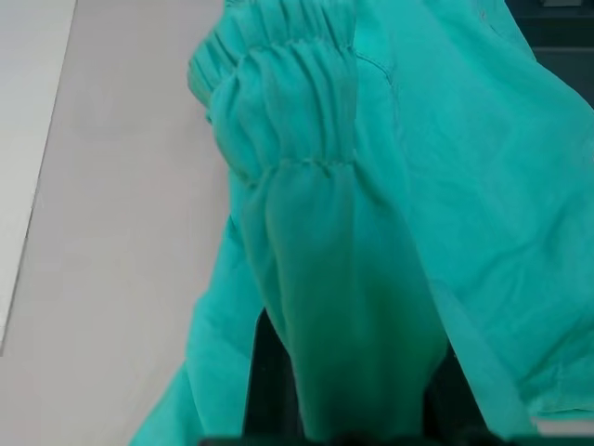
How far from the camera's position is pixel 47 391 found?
7.73 inches

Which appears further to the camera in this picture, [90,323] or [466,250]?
[90,323]

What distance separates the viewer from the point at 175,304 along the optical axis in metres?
0.210

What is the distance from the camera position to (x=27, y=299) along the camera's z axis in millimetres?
227

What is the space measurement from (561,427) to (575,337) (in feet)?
0.114

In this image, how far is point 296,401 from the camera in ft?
0.206

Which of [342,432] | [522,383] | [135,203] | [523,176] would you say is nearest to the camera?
[342,432]

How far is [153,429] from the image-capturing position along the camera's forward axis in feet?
0.494

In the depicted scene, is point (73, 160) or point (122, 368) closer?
point (122, 368)

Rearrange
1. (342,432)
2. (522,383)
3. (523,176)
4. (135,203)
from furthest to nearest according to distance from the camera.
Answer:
(135,203), (523,176), (522,383), (342,432)

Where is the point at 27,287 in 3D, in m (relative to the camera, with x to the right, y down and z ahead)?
(-0.173, 0.041, 0.231)

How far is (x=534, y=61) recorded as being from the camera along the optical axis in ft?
0.670

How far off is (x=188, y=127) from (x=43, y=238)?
0.129m

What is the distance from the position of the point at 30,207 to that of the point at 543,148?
33.5 centimetres

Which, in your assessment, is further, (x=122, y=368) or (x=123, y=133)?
(x=123, y=133)

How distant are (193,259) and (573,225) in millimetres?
200

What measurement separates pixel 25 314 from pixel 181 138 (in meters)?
0.155

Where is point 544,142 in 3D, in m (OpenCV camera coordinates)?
(0.129, -0.043, 0.185)

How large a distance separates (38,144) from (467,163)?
325 millimetres

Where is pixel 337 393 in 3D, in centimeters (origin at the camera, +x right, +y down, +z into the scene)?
(0.8, 3.1, 6.6)

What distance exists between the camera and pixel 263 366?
2.62 inches

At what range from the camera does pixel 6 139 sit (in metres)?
0.308

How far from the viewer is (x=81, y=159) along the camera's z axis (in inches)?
11.11
